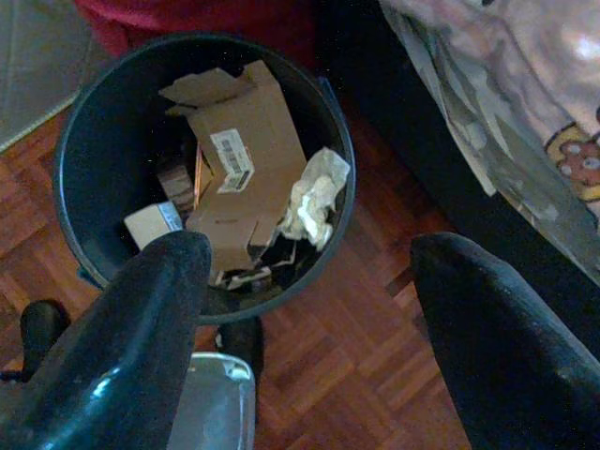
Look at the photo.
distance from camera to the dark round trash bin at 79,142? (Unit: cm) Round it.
About 38 cm
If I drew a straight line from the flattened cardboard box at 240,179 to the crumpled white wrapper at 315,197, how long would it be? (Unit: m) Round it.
About 0.14 m
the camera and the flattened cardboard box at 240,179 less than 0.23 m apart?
No
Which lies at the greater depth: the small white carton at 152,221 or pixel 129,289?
The small white carton at 152,221
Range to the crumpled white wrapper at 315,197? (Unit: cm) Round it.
About 40 cm
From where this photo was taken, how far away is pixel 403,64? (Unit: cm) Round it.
About 46 cm
